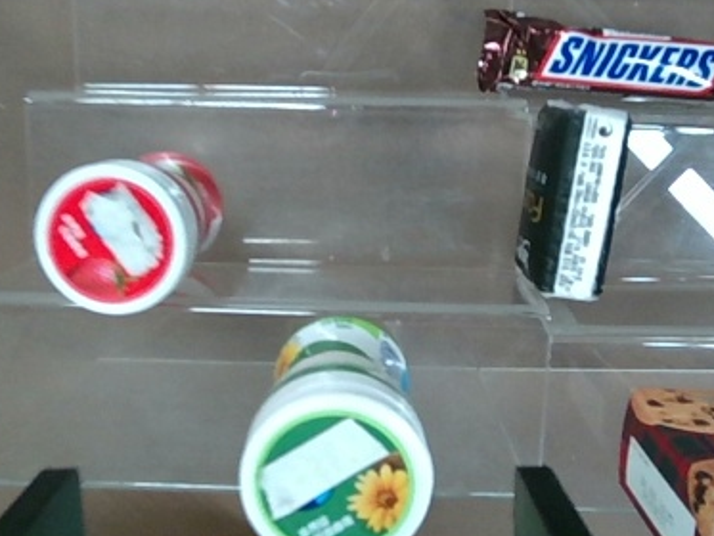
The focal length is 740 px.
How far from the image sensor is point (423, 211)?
1.372 feet

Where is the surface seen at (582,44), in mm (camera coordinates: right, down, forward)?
(112, -111, 360)

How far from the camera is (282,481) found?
21.1 centimetres

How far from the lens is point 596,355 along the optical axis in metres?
0.297

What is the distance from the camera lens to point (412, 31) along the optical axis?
40.3 centimetres

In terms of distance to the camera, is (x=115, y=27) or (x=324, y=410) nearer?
(x=324, y=410)

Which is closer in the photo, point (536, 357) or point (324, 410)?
point (324, 410)

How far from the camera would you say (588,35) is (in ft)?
1.183

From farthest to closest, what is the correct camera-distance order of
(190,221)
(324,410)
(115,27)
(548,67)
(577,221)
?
1. (115,27)
2. (548,67)
3. (577,221)
4. (190,221)
5. (324,410)

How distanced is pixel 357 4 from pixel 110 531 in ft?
1.164

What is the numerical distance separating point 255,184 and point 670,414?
0.243 metres

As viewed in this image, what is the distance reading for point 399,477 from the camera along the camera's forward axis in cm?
21.1

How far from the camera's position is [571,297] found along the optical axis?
0.299 meters

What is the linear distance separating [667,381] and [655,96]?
156 mm

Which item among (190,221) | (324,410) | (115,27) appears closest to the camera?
(324,410)

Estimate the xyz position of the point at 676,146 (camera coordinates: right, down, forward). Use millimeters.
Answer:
(178, -68, 408)

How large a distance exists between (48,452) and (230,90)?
213 millimetres

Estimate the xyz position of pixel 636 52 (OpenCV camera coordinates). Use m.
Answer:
(0.139, -0.107, 0.362)

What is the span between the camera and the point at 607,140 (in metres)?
0.278

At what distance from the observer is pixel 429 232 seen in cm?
42.1

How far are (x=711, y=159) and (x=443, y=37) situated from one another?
16.5 centimetres

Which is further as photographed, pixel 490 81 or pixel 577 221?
pixel 490 81

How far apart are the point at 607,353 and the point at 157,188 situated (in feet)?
0.606
